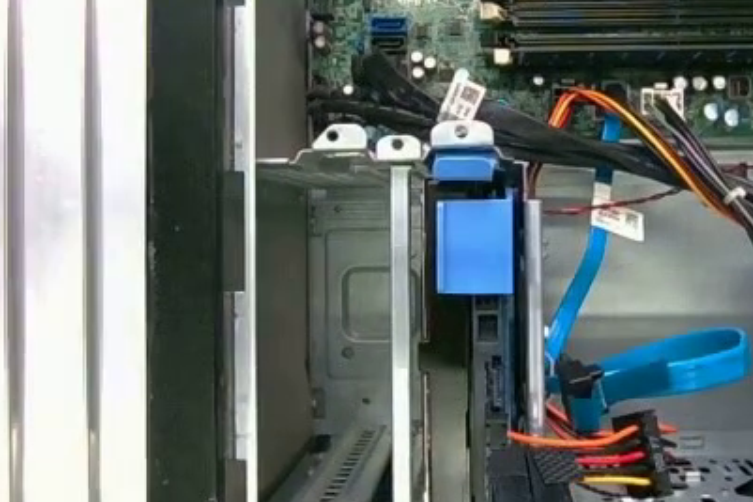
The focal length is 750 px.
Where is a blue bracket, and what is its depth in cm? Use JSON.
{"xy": [695, 361], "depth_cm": 21.9}
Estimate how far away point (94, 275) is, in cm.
37.0
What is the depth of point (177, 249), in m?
0.191
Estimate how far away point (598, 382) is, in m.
0.234
